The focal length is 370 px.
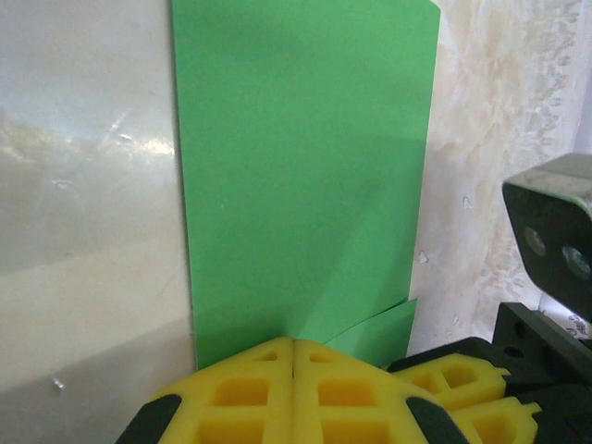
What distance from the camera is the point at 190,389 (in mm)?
66

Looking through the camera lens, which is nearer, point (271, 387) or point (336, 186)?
point (271, 387)

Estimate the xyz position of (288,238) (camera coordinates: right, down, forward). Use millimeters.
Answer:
(0, 3, 88)

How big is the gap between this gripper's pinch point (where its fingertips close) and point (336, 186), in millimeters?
47

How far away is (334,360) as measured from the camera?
3.08 inches

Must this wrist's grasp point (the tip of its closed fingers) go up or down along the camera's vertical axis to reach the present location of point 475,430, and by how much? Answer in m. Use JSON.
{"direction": "down", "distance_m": 0.023}

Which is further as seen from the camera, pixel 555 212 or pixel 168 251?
pixel 555 212

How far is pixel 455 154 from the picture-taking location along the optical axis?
163 mm

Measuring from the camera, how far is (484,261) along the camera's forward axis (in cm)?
24.0

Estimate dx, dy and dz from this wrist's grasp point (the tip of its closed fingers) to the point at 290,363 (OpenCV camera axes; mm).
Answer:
(-1, -5, -17)

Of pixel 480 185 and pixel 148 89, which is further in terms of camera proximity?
pixel 480 185

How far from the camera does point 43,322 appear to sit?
5.2cm

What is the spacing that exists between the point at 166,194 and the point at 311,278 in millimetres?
48

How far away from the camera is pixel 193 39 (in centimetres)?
6.1

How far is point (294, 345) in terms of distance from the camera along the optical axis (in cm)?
8.6

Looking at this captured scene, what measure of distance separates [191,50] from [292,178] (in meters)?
0.035

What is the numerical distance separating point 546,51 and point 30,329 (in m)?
0.334

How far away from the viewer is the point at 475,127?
0.578 feet

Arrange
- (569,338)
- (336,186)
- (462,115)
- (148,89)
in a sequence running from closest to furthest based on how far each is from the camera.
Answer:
(148,89) → (336,186) → (569,338) → (462,115)

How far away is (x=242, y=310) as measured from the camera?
81mm

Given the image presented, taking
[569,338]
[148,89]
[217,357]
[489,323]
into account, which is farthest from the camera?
[489,323]

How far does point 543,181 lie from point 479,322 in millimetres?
194

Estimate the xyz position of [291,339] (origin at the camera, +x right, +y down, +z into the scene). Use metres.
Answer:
(0.000, 0.028, 0.089)

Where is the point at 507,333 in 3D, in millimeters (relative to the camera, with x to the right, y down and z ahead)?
(87, 43, 144)

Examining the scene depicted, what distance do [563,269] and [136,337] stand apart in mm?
112

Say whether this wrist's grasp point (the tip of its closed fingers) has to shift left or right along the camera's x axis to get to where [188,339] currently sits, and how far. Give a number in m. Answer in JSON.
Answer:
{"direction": "left", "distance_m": 0.021}

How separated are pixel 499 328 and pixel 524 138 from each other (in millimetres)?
175
